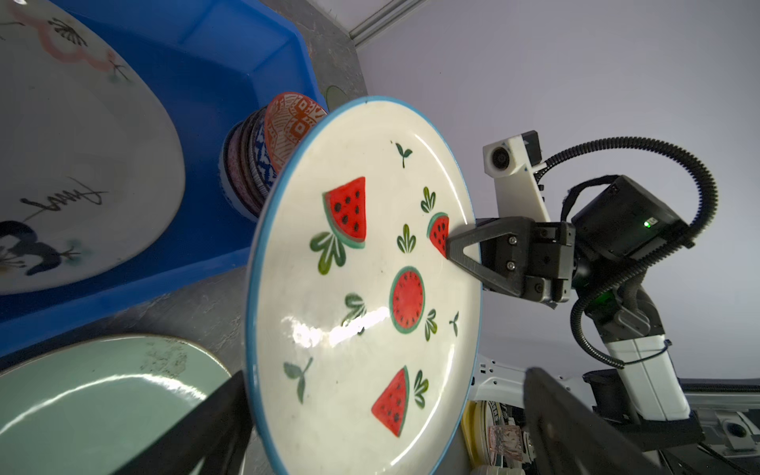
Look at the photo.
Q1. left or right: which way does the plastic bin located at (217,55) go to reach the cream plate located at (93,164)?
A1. Left

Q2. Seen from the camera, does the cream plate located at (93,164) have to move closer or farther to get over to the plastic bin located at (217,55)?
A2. Farther

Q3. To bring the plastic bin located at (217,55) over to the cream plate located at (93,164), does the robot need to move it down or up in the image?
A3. Down

